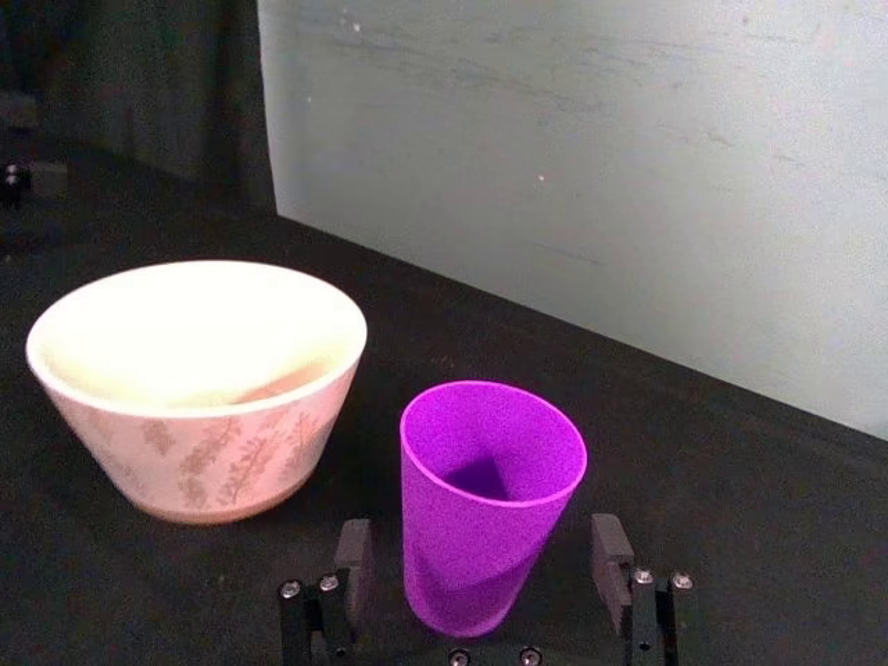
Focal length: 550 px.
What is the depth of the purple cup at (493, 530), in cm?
21.0
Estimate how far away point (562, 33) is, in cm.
64.7
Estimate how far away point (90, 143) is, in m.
0.72
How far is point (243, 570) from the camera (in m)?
0.23
